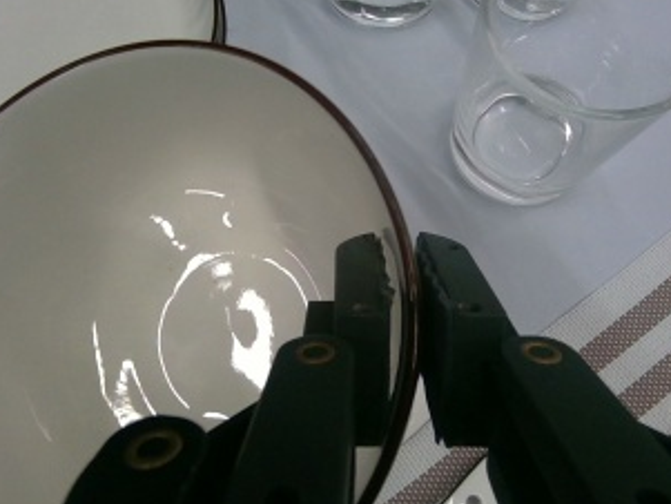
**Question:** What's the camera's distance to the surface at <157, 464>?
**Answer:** 56 mm

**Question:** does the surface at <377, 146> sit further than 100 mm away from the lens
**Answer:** yes

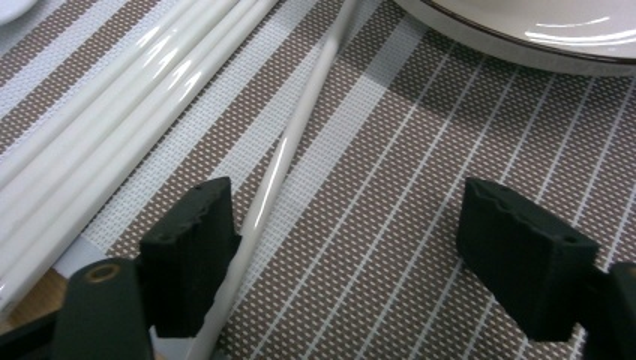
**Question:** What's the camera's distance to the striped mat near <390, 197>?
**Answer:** 108 mm

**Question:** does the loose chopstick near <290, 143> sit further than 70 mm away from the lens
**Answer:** yes

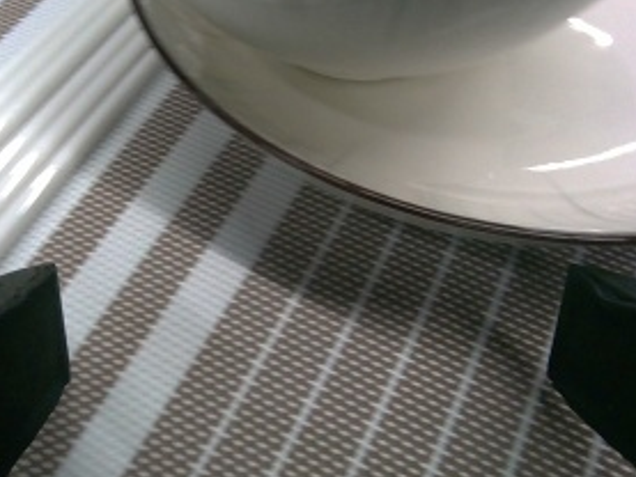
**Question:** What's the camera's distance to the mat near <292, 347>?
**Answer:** 103 mm

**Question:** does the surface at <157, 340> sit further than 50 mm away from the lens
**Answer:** yes

